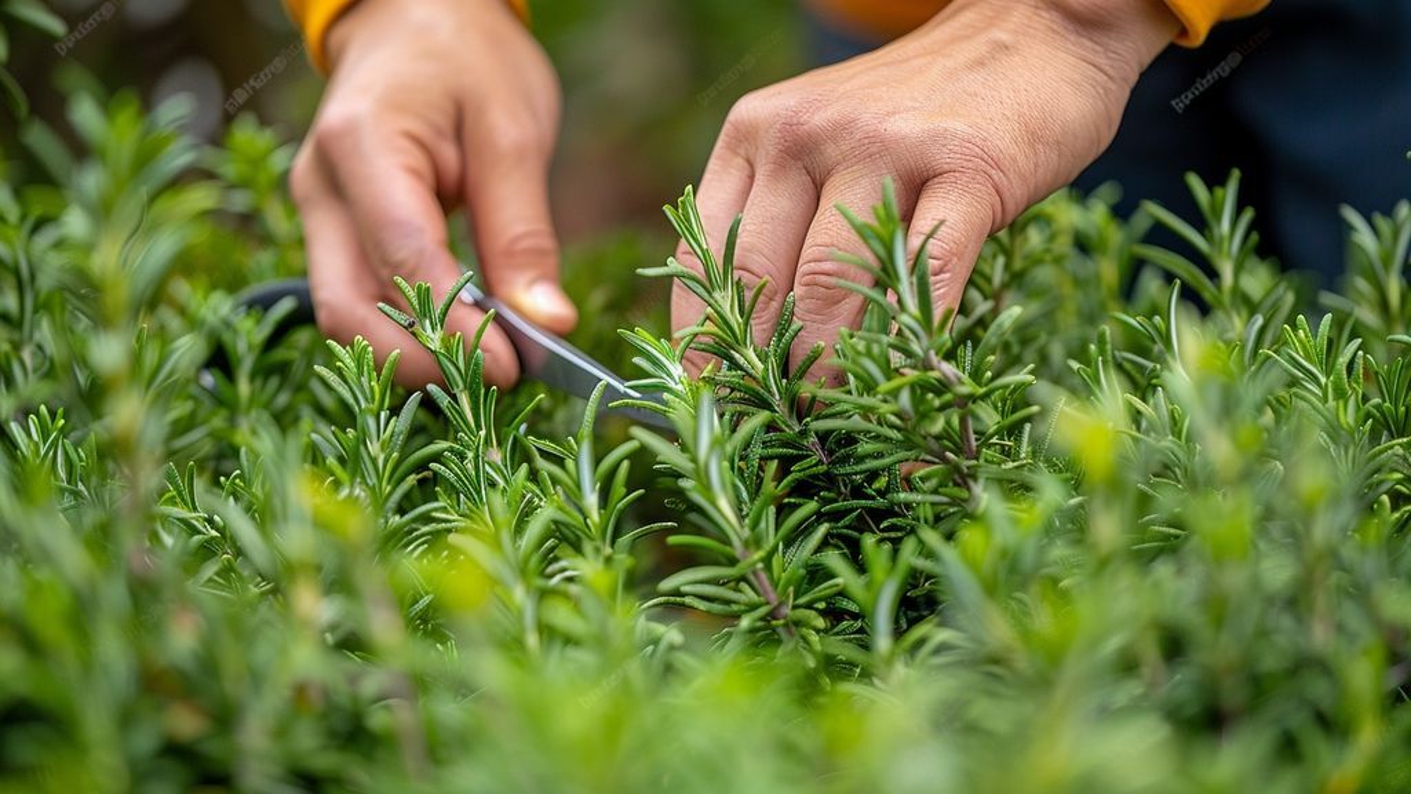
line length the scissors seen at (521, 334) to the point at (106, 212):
7.8 inches
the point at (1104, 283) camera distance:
25.5 inches
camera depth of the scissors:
24.7 inches
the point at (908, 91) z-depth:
22.7 inches
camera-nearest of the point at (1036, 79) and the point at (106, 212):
The point at (106, 212)
